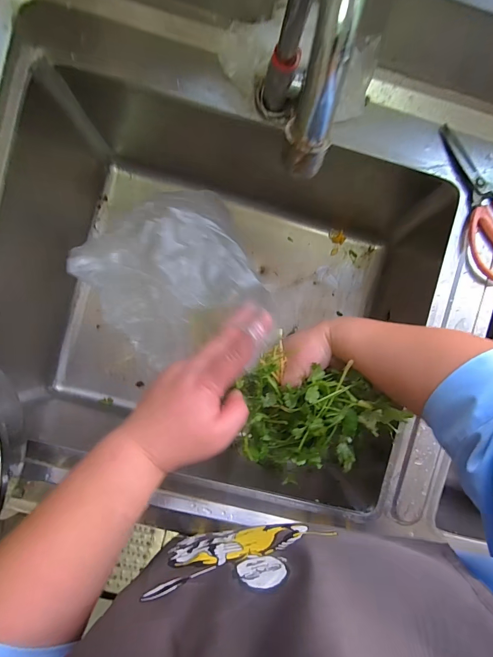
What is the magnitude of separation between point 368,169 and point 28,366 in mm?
623

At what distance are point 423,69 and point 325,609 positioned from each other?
59.3 centimetres

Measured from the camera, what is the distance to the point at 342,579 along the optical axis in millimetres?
182

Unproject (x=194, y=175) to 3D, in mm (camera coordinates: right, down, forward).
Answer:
(-85, -253, 638)

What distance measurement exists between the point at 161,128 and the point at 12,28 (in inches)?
8.31

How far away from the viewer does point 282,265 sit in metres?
0.631

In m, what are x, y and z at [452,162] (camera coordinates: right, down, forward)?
(0.240, -0.187, 0.421)

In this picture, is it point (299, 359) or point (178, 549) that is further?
point (299, 359)

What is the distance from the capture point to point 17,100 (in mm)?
412

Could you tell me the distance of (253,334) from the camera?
0.269 m

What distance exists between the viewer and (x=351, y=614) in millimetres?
156

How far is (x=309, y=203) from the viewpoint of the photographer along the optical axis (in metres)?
0.632

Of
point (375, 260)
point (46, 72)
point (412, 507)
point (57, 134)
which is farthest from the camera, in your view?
point (375, 260)

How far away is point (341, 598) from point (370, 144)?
44.5 cm

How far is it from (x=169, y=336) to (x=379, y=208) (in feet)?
1.491

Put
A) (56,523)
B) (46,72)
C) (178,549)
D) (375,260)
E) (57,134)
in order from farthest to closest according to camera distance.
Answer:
(375,260), (57,134), (46,72), (178,549), (56,523)

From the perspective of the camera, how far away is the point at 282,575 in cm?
20.4

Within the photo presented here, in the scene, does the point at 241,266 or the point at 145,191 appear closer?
the point at 241,266

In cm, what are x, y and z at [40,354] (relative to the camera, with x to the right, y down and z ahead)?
(-32.8, 4.8, 57.7)

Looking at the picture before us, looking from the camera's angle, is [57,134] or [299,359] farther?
[57,134]

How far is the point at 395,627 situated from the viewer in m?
0.152

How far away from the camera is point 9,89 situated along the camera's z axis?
41.0cm

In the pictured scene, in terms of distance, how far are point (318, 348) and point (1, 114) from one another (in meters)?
0.417
